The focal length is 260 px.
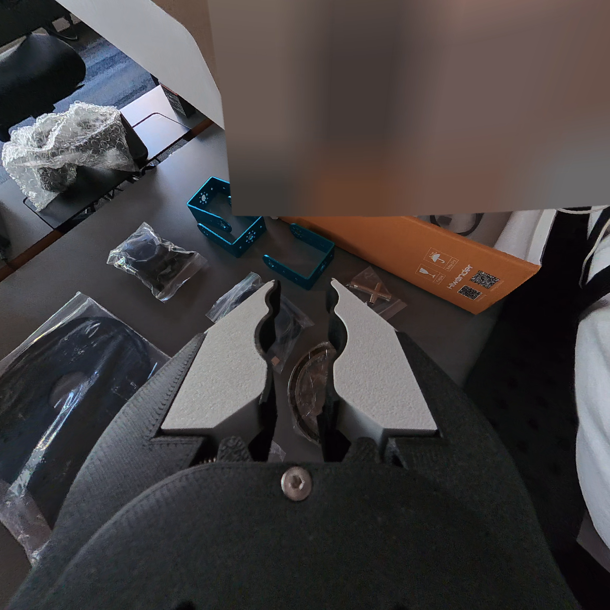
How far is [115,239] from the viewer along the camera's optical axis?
1.095 ft

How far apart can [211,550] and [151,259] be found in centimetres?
30.7

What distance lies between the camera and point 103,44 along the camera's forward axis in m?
2.015

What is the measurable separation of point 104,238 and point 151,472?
0.383 metres

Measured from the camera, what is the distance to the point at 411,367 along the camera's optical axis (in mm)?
80

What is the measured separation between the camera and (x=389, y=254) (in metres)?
0.262

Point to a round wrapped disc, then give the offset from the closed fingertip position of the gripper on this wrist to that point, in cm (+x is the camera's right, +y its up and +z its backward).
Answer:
[310, 389], offset (0.5, -9.2, -8.2)

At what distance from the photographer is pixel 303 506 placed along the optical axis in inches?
1.85

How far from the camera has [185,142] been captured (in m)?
0.425

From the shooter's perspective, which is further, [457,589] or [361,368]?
[361,368]

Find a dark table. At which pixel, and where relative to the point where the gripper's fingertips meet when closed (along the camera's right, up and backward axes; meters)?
[99,264], offset (-0.256, 0.037, -0.166)

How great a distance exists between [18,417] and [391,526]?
360mm

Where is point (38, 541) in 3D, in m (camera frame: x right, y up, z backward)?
(-0.213, -0.190, -0.205)

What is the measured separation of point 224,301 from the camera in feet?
0.934

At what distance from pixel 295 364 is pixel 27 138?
467 mm

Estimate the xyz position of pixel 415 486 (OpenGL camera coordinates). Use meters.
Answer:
(0.021, -0.035, -0.049)

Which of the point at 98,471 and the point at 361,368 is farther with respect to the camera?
the point at 361,368

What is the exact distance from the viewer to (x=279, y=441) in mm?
227

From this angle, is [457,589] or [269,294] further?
[269,294]
